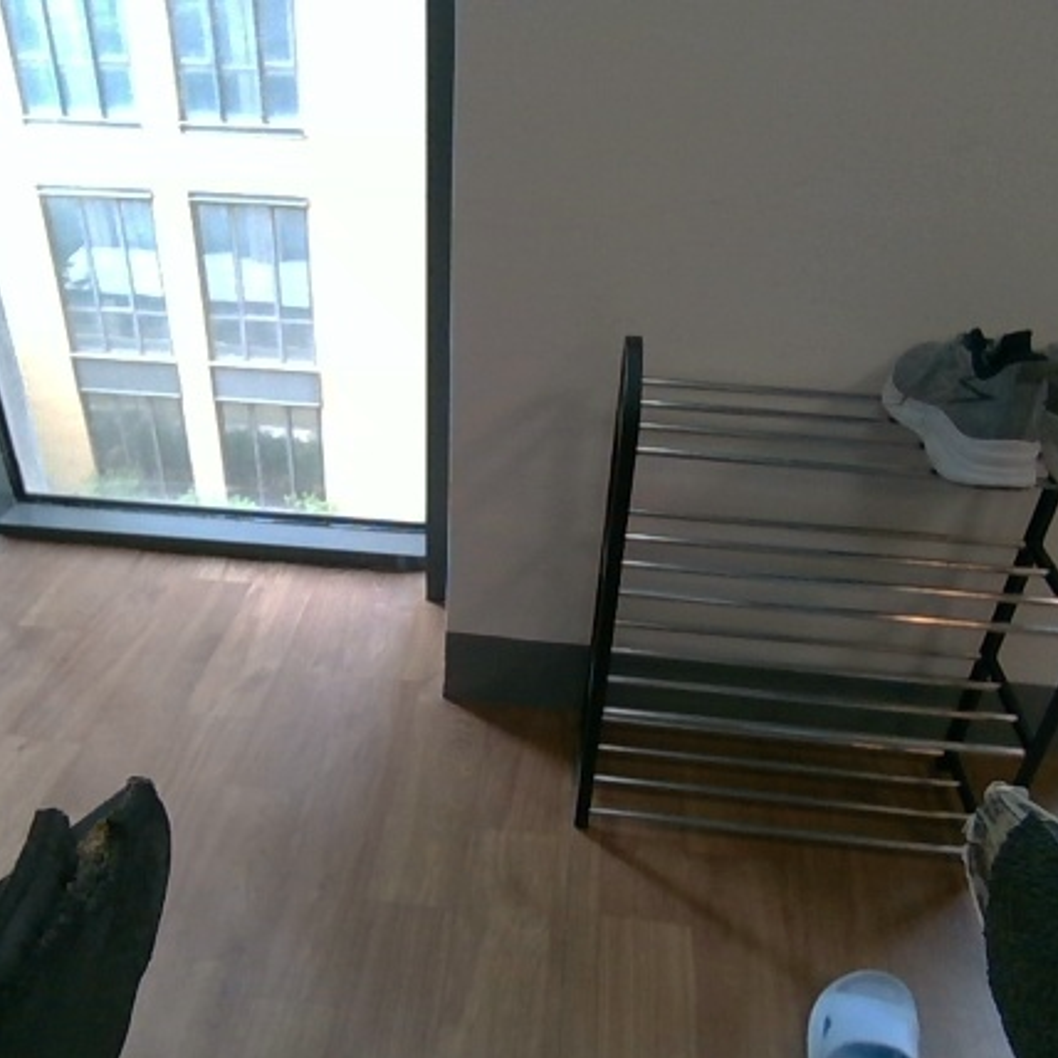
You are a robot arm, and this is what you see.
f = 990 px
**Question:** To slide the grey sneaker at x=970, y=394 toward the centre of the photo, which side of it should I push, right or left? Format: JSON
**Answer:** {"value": "right"}

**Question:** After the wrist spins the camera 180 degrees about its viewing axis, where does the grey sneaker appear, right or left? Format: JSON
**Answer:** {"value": "left"}

